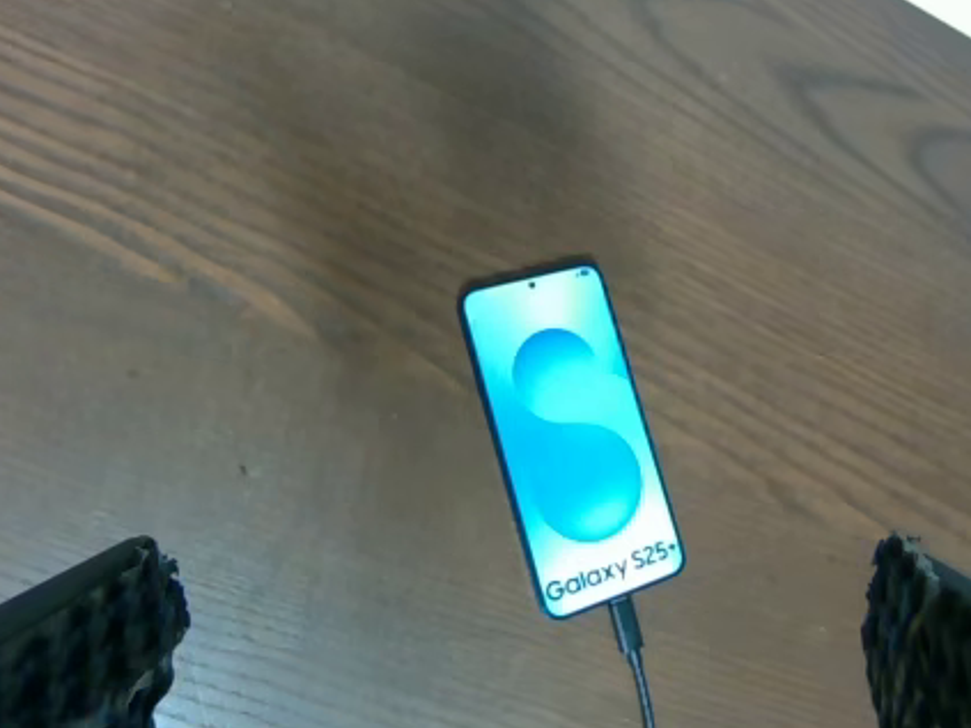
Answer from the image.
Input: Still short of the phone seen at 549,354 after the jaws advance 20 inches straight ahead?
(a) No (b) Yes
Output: (a)
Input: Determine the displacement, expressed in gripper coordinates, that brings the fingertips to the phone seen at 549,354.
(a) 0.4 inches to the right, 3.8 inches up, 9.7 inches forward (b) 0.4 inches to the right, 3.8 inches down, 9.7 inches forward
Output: (b)
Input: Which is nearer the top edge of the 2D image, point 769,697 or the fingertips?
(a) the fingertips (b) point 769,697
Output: (a)
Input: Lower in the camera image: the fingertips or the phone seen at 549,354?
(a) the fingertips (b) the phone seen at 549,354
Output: (a)
